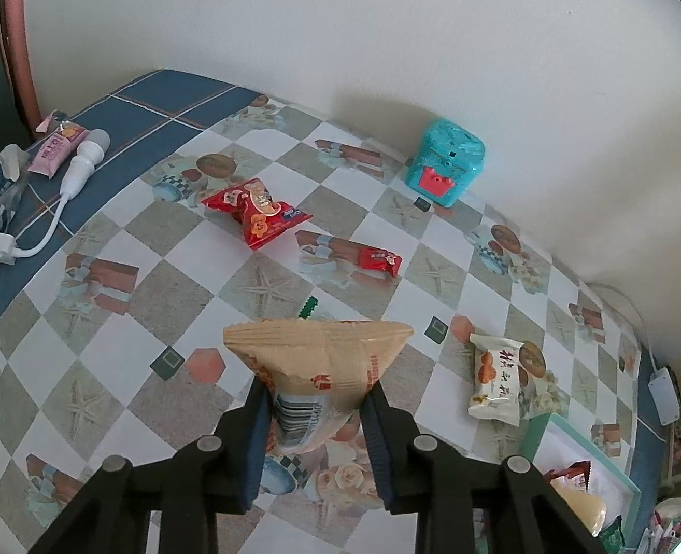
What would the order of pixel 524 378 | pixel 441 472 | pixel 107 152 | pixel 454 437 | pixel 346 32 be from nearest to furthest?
pixel 441 472 → pixel 454 437 → pixel 524 378 → pixel 107 152 → pixel 346 32

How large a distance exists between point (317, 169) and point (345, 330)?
12.53 inches

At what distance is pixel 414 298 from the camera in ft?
1.035

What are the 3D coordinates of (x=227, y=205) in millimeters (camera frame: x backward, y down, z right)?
(-281, -68, -104)

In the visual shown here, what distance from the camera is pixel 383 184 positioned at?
40.1cm

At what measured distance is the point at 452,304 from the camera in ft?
1.064

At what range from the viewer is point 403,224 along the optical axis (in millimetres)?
369

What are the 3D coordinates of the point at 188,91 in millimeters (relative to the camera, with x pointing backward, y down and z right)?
(-441, -332, -254)

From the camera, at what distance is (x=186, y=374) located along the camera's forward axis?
0.220m

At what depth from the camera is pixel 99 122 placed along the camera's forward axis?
0.359m

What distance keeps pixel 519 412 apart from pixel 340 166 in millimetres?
356

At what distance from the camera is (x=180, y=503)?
46 mm

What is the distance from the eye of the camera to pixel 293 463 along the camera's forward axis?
8.13 inches

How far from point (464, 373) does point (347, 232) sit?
18.8 centimetres

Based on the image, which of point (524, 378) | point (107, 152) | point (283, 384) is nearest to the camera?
point (283, 384)

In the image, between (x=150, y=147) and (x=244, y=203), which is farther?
(x=150, y=147)

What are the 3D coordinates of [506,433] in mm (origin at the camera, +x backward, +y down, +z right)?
(-260, 151, 170)

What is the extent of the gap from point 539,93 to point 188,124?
0.478 metres

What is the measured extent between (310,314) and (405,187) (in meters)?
0.235

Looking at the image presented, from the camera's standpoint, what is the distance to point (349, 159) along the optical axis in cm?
41.4

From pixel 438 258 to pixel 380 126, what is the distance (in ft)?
0.743

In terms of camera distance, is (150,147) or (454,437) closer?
(454,437)

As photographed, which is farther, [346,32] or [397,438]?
[346,32]
